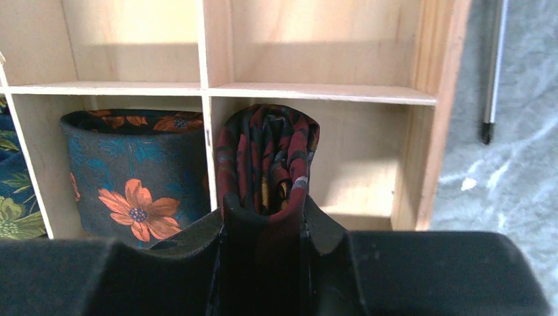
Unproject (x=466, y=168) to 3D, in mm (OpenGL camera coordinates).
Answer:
(118, -7, -183)

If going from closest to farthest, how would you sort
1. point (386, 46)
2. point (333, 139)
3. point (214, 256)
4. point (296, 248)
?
point (214, 256) < point (296, 248) < point (386, 46) < point (333, 139)

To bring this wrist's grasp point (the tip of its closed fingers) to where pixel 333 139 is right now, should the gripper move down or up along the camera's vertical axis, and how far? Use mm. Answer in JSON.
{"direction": "up", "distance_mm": 30}

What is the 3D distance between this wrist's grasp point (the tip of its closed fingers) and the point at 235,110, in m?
0.051

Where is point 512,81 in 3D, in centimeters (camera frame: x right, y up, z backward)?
(13.3, 4.3, -16.4)

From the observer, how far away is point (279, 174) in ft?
0.381

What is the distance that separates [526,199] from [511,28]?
0.108 metres

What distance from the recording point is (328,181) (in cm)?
19.3

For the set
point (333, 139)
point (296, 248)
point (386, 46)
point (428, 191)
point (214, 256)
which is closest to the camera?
point (214, 256)

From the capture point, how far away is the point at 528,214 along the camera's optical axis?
0.187 metres

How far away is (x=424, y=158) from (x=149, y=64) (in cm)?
17.2

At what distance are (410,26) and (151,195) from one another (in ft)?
0.552

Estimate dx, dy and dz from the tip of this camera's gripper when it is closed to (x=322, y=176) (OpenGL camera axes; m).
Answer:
(0.032, 0.006, -0.044)

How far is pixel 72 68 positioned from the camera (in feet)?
0.609

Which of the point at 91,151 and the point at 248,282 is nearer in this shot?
the point at 248,282

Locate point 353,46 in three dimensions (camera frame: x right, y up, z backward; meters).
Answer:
(0.040, 0.064, -0.165)

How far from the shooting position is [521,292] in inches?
1.16

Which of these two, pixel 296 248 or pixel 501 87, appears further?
pixel 501 87

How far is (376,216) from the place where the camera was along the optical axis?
0.648ft

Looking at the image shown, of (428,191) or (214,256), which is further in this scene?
(428,191)

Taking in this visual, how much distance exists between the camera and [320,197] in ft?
0.649

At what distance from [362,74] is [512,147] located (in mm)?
105

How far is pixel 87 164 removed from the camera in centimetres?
15.3

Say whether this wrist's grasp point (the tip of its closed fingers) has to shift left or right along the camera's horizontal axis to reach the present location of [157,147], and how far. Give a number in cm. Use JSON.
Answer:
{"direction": "left", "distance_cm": 5.6}

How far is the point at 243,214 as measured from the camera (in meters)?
0.098

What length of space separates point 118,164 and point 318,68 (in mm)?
122

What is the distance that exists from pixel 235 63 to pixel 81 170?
0.348 ft
